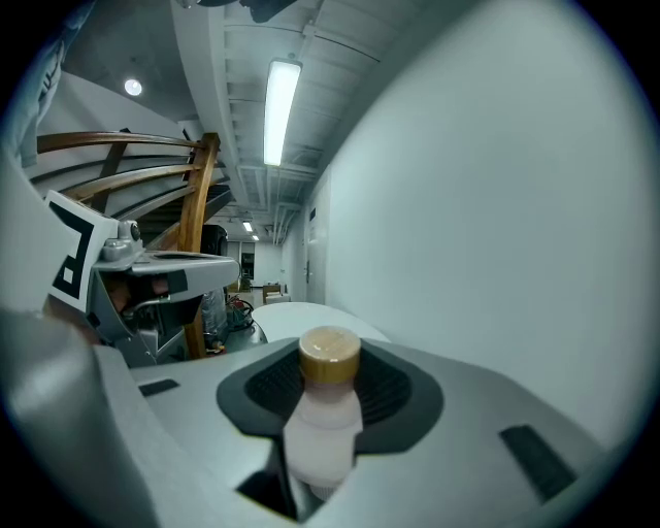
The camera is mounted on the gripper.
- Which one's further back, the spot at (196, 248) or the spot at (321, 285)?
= spot at (321, 285)
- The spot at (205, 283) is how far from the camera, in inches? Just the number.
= 3.7
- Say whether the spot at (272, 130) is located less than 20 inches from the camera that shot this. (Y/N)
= N
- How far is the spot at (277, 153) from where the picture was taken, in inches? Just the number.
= 41.1
